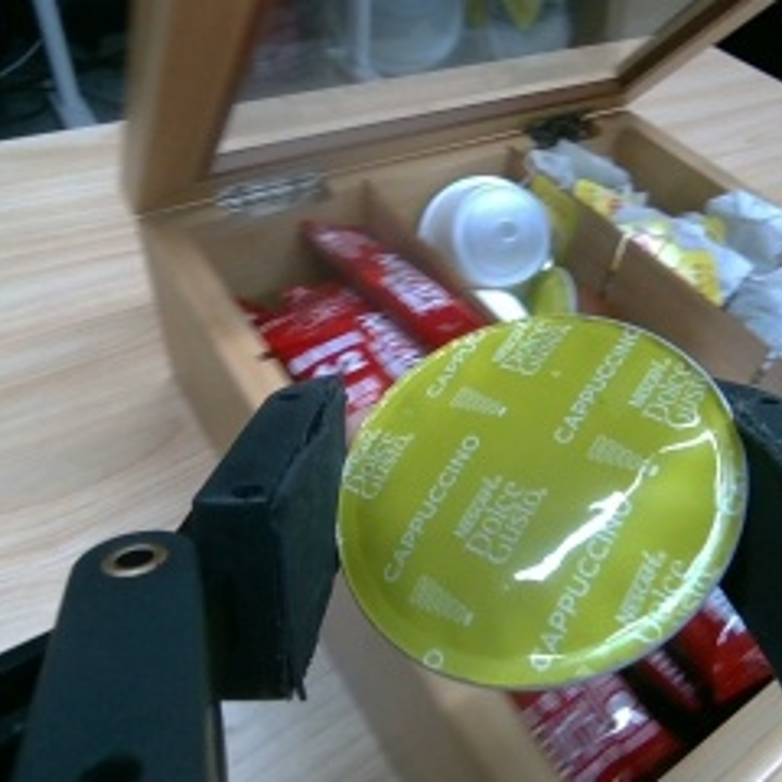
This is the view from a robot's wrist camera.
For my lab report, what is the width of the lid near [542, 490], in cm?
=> Best guess: 4.6cm.
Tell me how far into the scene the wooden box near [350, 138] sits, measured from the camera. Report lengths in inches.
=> I'd estimate 9.6in.
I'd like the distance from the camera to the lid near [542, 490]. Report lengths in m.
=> I'd estimate 0.079m.
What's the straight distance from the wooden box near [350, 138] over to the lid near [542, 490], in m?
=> I get 0.197m.
